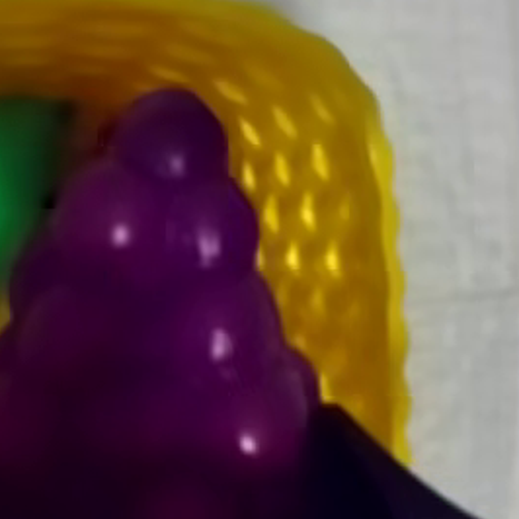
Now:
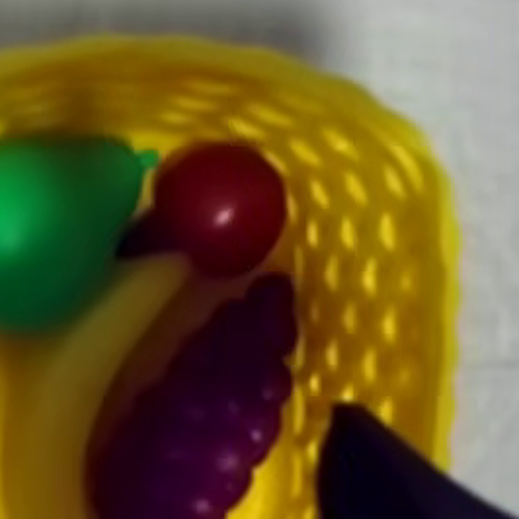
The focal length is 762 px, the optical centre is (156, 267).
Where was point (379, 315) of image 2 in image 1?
[321, 251]
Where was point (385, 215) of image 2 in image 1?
[316, 145]
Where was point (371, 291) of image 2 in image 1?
[311, 227]
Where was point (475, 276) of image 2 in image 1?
[427, 209]
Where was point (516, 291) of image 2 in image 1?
[472, 222]
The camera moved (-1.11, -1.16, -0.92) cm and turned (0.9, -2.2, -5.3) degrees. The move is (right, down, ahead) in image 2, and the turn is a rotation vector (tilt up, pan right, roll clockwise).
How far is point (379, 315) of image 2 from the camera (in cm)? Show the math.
Same point in image 1: (321, 251)
Lens distortion: too large to triangulate
Depth by eye ≈ 23.7 cm
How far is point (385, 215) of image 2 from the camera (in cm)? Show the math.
Same point in image 1: (316, 145)
Lens distortion: too large to triangulate
Depth by eye ≈ 22.5 cm
